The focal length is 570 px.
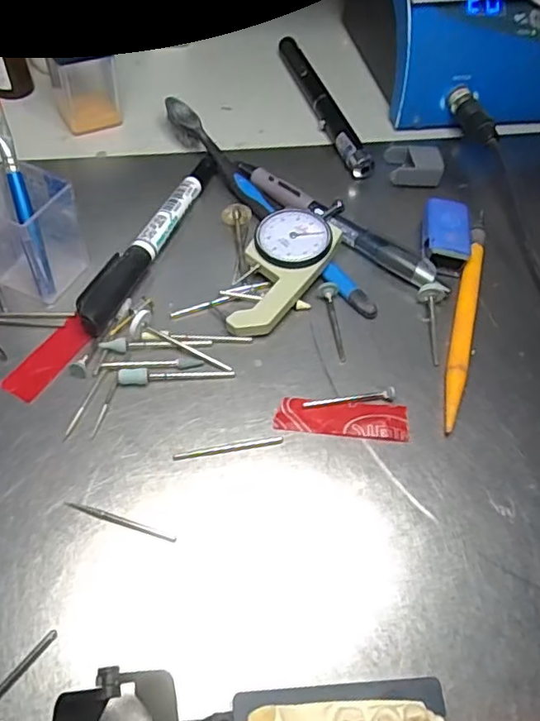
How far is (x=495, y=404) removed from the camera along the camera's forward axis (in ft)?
0.812

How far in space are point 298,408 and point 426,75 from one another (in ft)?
0.781

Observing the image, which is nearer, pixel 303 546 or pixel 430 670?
pixel 430 670

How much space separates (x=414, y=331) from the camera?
269mm

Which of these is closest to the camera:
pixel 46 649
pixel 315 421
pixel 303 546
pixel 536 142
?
pixel 46 649

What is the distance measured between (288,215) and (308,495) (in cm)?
14.1

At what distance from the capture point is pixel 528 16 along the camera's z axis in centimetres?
34.1

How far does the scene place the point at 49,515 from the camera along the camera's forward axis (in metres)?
0.205

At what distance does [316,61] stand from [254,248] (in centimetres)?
22.3

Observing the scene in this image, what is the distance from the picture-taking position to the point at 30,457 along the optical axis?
21.7 cm

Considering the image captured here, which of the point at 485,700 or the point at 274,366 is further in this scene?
the point at 274,366

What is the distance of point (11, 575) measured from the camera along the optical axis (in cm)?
19.3

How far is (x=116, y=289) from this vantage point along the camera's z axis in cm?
25.9

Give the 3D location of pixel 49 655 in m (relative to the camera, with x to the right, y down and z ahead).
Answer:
(-0.070, 0.094, 0.180)

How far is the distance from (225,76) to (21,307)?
0.739 feet

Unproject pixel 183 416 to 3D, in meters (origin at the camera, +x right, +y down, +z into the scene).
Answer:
(-0.036, 0.023, 0.233)

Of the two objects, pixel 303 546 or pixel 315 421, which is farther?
pixel 315 421

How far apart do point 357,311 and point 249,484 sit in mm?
102

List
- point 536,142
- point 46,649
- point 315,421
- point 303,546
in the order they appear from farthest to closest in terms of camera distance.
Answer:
point 536,142 > point 315,421 > point 303,546 > point 46,649

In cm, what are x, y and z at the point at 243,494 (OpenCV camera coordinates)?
(-1.0, 5.1, 21.5)

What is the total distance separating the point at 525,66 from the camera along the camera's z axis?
0.356 m

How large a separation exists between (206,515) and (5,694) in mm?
81

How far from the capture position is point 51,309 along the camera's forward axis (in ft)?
0.869
